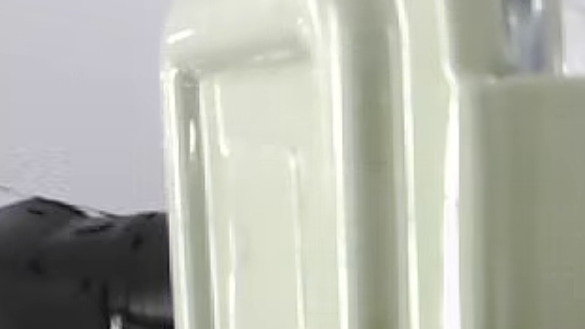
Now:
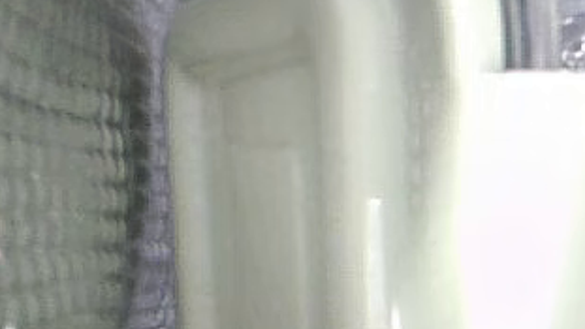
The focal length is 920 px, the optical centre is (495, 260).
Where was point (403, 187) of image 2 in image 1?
moved
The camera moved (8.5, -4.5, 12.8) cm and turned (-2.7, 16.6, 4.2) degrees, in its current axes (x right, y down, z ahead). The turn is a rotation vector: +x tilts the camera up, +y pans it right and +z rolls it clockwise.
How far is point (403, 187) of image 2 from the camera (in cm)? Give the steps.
In image 1: it moved, so can't triangulate
Depth ≈ 9.1 cm
